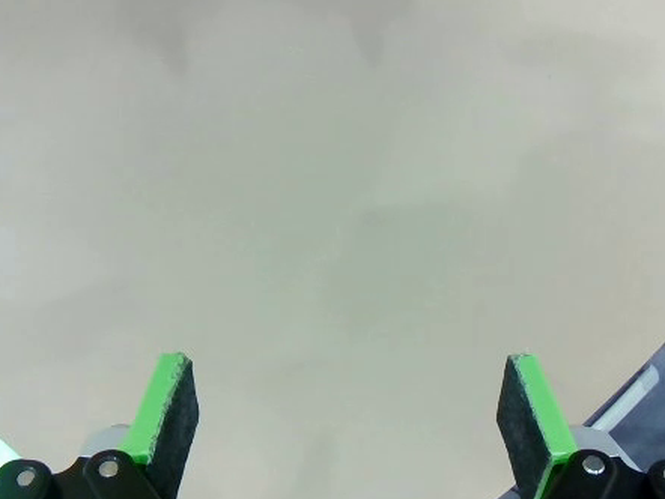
### How far does the camera sit from point (501, 292)? Roughly is fine. Use a full sentence.
Point (501, 292) sits 302 millimetres from the camera.

### Could you estimate how far point (373, 331) is from the camera? Roughly is fine. Use a full sentence.
The camera sees point (373, 331) at a depth of 302 millimetres.

### What's the range from the camera to point (11, 334)? Roughly is fine. Use a full sentence.
The distance between the lens and point (11, 334) is 286 millimetres.

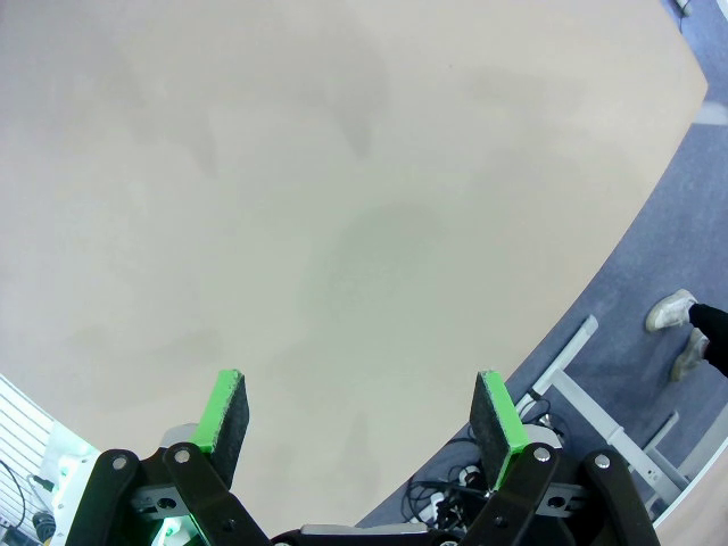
### How far does the camera sit from point (664, 263)? Roughly is fine. Use a full sentence.
Point (664, 263) sits 1329 millimetres from the camera.

### Could you estimate how far point (211, 479) is from the camera? Roughly is fine. Use a full sentence.
The camera sees point (211, 479) at a depth of 77 millimetres.

### What's the range from the camera to point (107, 471)? Roughly is fine. Use a full sentence.
The distance between the lens and point (107, 471) is 76 millimetres.

